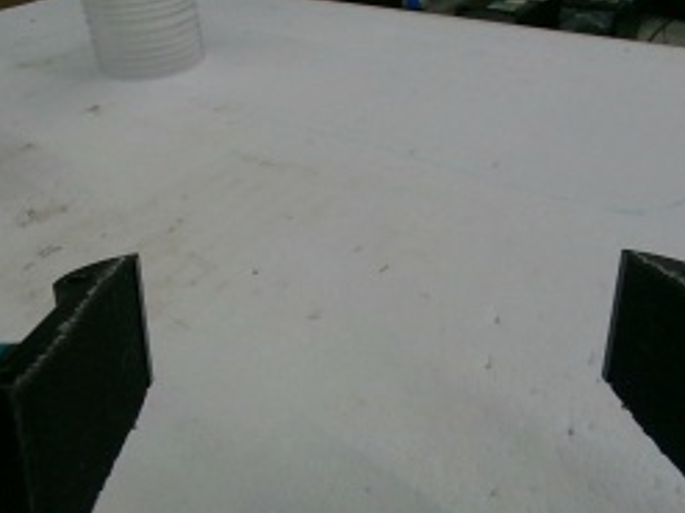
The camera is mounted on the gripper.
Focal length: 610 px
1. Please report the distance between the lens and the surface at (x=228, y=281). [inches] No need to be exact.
Looks like 8in.
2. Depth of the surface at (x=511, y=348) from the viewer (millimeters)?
Around 176mm.
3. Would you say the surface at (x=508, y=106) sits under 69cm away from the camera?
yep
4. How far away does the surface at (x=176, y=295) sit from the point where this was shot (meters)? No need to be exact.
It's about 0.20m away.
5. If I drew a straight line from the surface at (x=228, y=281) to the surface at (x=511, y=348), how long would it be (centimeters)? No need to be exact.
Looks like 9cm.
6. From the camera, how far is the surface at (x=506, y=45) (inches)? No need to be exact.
Roughly 15in from the viewpoint.
